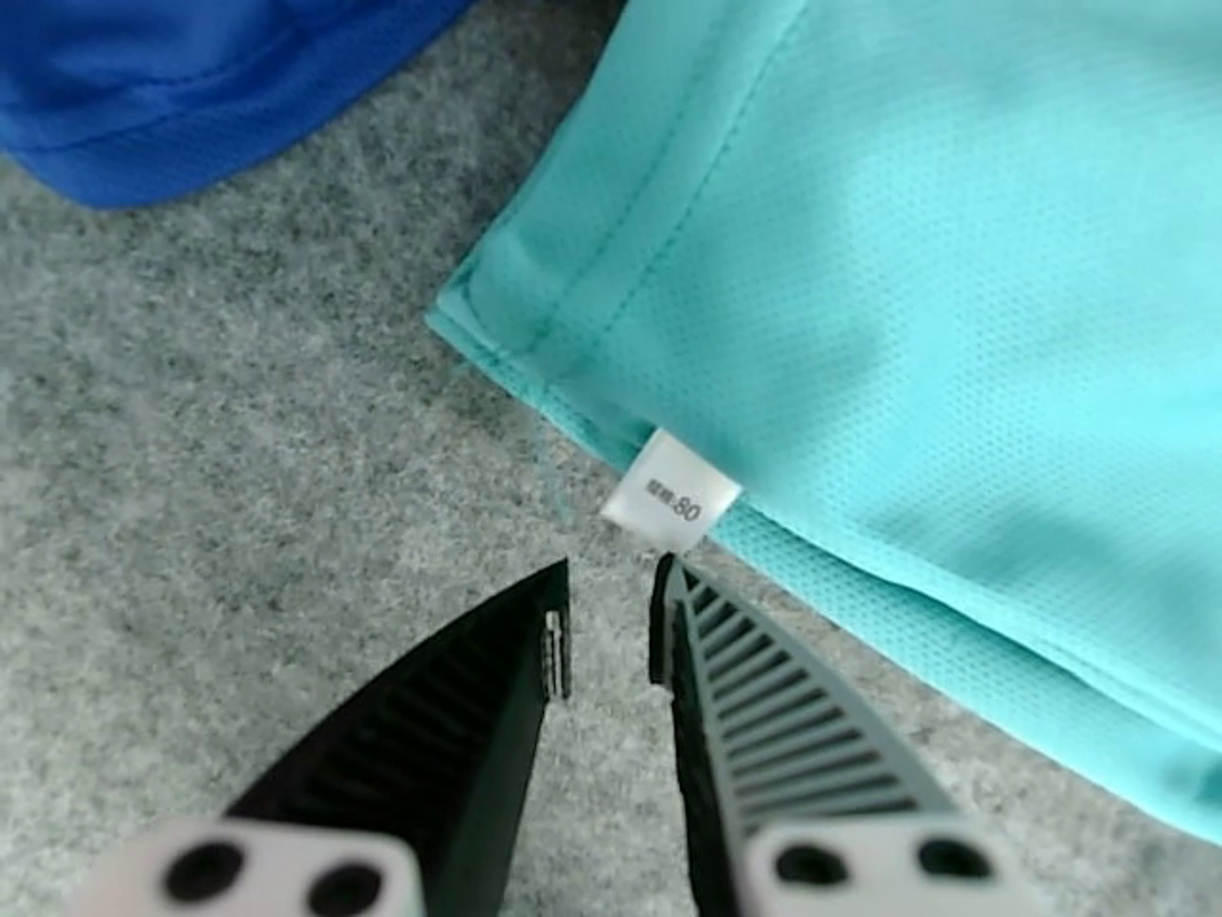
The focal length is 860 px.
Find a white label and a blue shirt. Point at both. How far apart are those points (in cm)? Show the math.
White label: pixel (667, 505), depth ≈ 13.0 cm
Blue shirt: pixel (189, 75), depth ≈ 11.6 cm
Gap across the image ≈ 8.7 cm
Depth gap = 13.0 − 11.6 = 1.4 cm
Total distance = √(gap across the image² + depth gap²) = √(8.7² + 1.4²) = 8.8 cm
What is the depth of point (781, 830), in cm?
8.5
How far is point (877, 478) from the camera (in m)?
0.123
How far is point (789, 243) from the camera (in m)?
0.118
